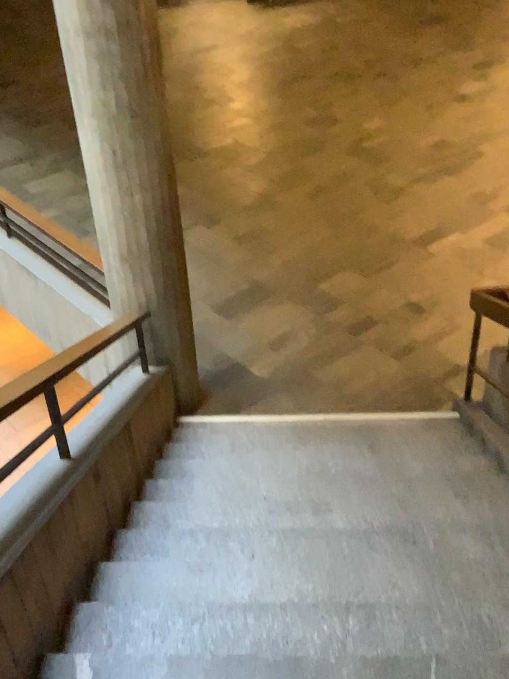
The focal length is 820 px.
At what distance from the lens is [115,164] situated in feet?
15.7

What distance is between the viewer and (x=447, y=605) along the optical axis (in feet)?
9.36

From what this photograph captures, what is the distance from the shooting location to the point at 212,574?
315 cm

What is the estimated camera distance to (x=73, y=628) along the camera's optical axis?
9.00 feet

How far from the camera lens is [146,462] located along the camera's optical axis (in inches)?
178

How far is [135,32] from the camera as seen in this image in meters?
4.42

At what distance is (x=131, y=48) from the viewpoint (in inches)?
175

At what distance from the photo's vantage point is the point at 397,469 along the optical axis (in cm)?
437

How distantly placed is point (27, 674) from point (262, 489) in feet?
6.18

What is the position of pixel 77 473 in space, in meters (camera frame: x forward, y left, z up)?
(3.10, 0.68, -0.51)

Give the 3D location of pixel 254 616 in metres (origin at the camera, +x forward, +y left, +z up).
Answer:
(2.80, 0.00, -0.96)

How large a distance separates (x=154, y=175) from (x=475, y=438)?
2440 mm

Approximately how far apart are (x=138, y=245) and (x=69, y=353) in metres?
1.76

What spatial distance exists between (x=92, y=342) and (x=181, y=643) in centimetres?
140

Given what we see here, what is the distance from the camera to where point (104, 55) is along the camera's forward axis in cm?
444

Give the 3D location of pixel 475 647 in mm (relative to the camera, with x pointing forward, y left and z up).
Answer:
(2568, -701, -977)
